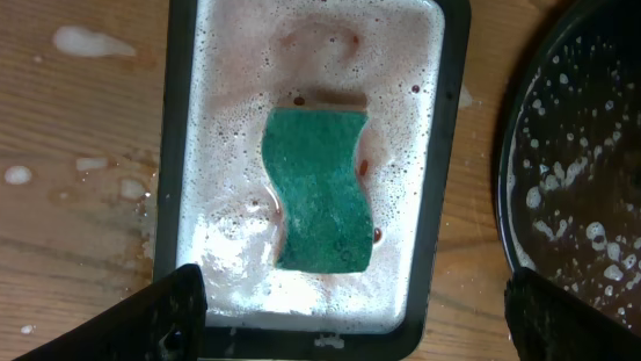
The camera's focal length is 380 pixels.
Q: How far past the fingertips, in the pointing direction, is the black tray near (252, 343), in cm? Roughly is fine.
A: Around 11 centimetres to go.
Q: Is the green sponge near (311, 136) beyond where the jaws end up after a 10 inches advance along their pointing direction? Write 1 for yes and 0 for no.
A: 0
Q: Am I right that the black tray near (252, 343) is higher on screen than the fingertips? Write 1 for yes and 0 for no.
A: 0.
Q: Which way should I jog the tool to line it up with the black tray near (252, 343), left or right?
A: Left.
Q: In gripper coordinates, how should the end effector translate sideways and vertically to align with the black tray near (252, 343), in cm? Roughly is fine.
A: To line the gripper up with the black tray near (252, 343) in its own frame, it should move 8 centimetres to the left and 17 centimetres down.
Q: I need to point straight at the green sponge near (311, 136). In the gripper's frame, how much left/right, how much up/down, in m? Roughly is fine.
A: Shift 0.03 metres to the left and 0.03 metres down.
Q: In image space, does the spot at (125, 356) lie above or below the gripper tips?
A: In the photo, the spot at (125, 356) is below the gripper tips.
